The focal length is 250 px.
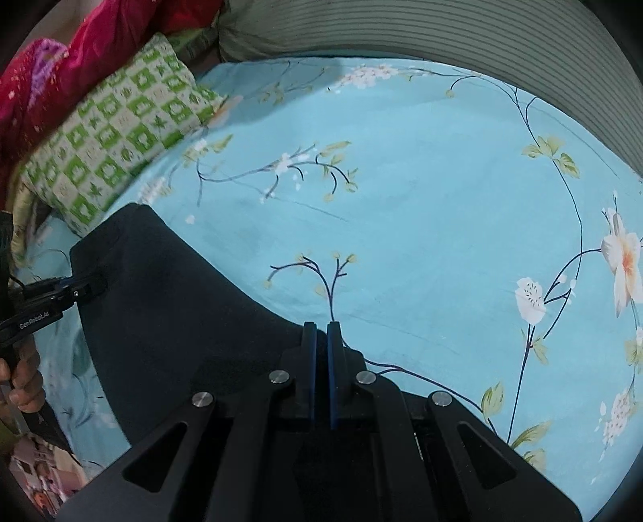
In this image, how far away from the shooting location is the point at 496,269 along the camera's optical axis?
9.8 cm

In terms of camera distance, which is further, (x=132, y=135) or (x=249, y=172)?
(x=132, y=135)

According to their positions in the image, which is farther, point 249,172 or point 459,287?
point 249,172

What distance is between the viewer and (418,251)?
0.371 feet

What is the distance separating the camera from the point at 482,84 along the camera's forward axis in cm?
14.2

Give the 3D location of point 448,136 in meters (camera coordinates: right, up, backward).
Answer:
(0.085, 0.085, -0.131)

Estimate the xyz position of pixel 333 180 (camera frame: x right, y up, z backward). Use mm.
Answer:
(9, 51, -143)

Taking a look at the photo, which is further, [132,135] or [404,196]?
[132,135]

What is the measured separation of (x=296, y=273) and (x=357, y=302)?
34 mm

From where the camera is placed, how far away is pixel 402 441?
49 millimetres

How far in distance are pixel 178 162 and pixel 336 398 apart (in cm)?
24.3

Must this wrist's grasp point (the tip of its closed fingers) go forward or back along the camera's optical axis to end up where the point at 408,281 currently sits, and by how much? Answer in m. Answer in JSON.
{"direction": "back", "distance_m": 0.020}

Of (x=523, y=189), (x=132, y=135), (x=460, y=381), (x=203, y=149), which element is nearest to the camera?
(x=460, y=381)

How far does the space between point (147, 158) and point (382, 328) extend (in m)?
0.323

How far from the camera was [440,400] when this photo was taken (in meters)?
0.064

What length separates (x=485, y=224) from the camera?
108 mm

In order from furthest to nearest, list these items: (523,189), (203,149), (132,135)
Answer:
(132,135) > (203,149) > (523,189)

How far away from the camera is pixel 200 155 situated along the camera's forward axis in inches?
7.73

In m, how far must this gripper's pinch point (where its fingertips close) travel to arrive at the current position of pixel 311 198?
0.077

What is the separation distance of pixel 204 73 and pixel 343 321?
18.02 inches

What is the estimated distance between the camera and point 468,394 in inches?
3.18

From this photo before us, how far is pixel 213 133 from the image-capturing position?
0.680 ft

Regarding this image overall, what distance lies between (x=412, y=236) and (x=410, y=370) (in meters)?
0.064

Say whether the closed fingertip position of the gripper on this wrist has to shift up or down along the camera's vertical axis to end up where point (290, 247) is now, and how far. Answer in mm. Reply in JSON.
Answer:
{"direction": "up", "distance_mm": 46}

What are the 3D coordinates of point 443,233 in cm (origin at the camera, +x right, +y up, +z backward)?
(6.2, 1.6, -11.3)

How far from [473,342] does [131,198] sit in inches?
12.14

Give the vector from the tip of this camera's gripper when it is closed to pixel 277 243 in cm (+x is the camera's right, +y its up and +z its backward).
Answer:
(-2.4, 4.8, -0.6)
